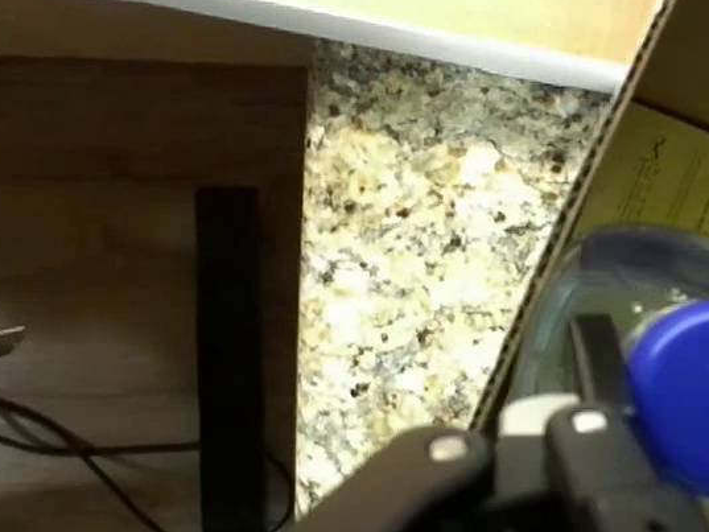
Depth of the surface at [128, 160] from the viewer, in feet? Roughly is fine. -> 4 ft
Depth of the surface at [15, 69] from the viewer, in feet? Roughly is fine. -> 5 ft
Depth of the surface at [41, 122] from the viewer, in feet? Roughly is fine. -> 5 ft
Depth of the surface at [126, 507] from the viewer, in feet? Roughly is fine. -> 5 ft
Depth of the surface at [270, 281] from the viewer, in feet? Roughly is fine. -> 4 ft
